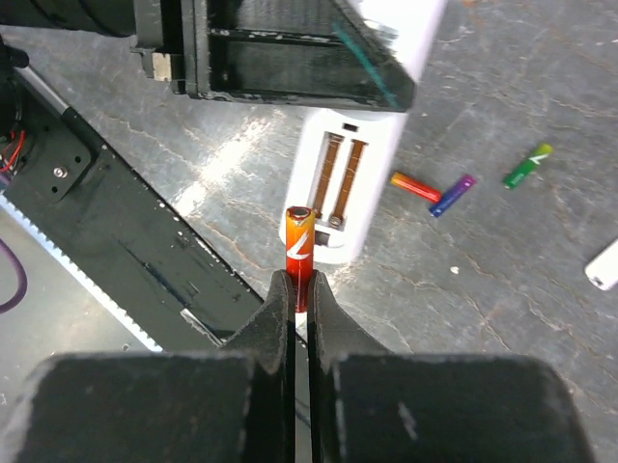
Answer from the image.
Query: Using depth, how far is point (43, 72) from the battery seen at (299, 236)?
1) 0.36m
2) 1.10m
3) 0.63m
4) 1.93m
Result: 1)
Query: Compute the depth of the battery seen at (299, 236) in camera coordinates.
1) 0.13m
2) 0.61m
3) 0.28m
4) 1.32m
Result: 1)
Query: What is the distance between the camera and point (458, 229)?
1) 0.60m
2) 0.32m
3) 0.18m
Result: 2)
